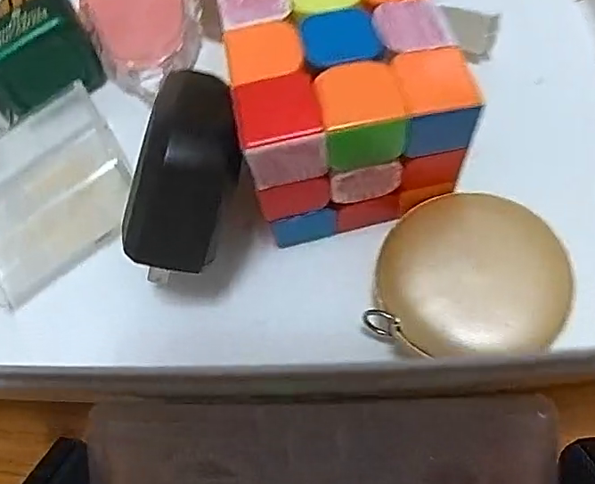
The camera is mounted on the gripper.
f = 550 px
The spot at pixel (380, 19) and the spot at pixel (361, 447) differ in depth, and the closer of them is the spot at pixel (361, 447).
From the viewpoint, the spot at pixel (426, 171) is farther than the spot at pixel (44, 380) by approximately 7 centimeters.
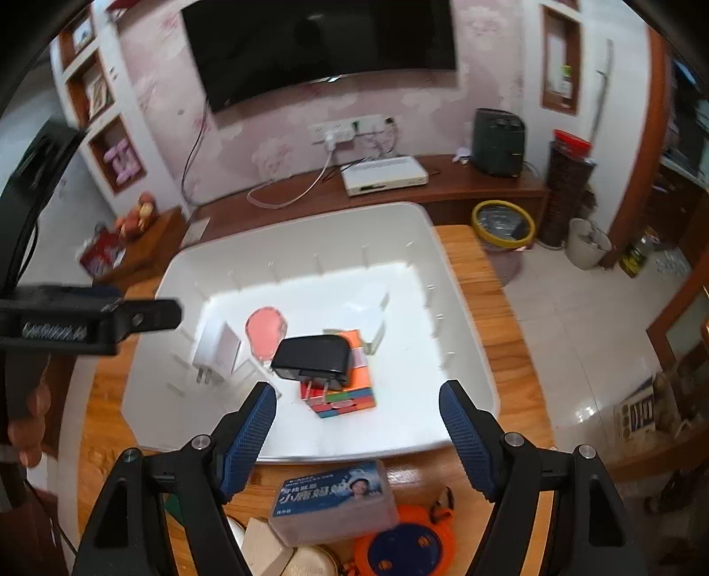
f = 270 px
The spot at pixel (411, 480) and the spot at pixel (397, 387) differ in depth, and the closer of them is the spot at pixel (411, 480).
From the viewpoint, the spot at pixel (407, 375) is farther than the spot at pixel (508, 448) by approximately 19 centimeters.
